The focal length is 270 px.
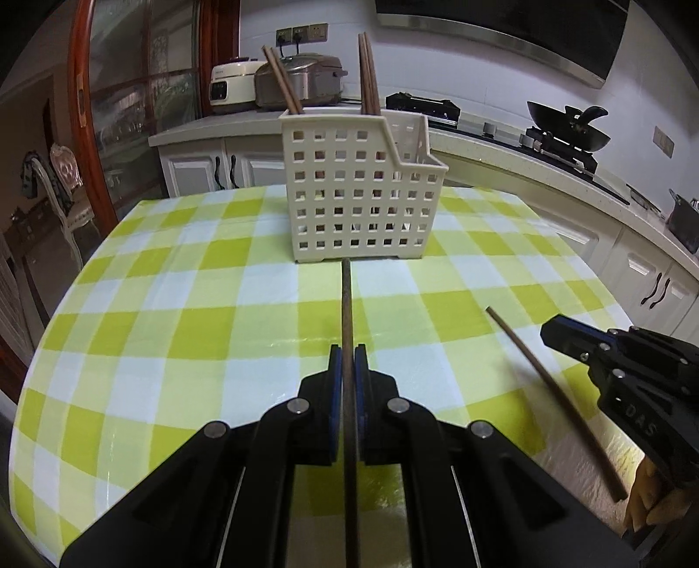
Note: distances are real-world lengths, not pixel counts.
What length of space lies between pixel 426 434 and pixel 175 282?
0.930 ft

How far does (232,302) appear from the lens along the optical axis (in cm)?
23.3

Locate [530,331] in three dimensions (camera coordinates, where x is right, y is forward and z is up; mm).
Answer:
(179, 220, -43)

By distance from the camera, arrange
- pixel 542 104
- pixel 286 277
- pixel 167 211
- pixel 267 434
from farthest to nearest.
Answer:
pixel 542 104 → pixel 167 211 → pixel 286 277 → pixel 267 434

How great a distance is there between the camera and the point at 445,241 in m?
0.325

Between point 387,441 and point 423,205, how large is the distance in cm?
22.4

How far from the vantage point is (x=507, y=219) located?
39.6 cm

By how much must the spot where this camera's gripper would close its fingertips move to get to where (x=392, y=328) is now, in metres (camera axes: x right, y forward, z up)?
(0.037, 0.090, 0.001)

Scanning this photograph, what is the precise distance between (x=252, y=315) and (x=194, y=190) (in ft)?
2.776

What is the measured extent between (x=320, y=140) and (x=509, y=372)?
9.57 inches

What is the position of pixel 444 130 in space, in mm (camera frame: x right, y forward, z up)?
(218, 508, 357)

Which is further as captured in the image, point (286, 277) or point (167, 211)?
point (167, 211)

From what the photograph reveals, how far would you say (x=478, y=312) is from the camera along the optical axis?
9.31 inches

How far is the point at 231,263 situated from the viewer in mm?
274

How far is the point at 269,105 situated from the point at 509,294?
0.883 meters

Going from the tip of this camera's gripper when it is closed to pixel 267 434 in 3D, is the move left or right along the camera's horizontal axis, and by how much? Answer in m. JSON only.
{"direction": "left", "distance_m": 0.022}

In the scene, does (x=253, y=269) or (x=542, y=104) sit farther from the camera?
(x=542, y=104)

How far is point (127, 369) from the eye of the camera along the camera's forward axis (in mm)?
167

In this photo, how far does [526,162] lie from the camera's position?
0.424 metres

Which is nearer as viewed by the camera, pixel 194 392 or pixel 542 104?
pixel 194 392

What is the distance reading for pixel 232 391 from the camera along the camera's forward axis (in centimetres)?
17.0

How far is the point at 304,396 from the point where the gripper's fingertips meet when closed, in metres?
0.047

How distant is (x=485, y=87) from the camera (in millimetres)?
735

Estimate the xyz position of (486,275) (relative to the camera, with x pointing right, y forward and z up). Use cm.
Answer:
(15.6, 27.8, 1.4)

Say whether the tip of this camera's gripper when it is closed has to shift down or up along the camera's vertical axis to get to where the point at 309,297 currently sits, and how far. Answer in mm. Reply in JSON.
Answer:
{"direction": "up", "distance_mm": 26}

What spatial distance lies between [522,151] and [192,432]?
0.720 m

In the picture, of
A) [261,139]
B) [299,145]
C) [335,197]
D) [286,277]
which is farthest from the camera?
[261,139]
